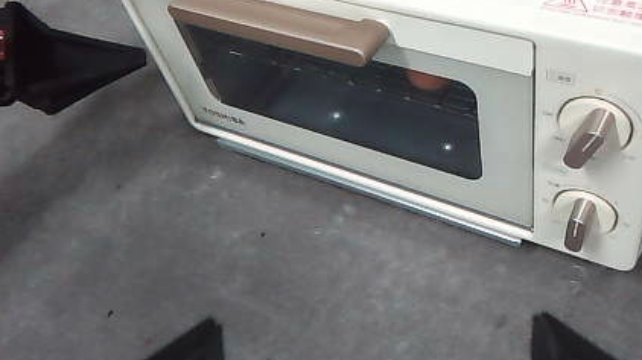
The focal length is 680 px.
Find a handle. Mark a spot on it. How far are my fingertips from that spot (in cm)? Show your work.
Where the fingertips would meet: pixel (381, 338), depth ≈ 12.3 cm
Handle: pixel (321, 35), depth ≈ 36.1 cm
Ahead = object depth - fingertip depth = 36.1 - 12.3 = 23.8 cm
Right of the fingertips ≈ -2.9 cm
Down from the fingertips ≈ -10.3 cm
Total distance = √(ahead² + right² + down²) = √(23.8² + (-2.9)² + (-10.3)²) = 26.1 cm
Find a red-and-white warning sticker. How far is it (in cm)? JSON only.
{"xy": [581, 2], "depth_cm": 32.5}
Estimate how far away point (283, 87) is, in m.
0.559
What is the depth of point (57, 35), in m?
0.512
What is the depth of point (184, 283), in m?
0.508
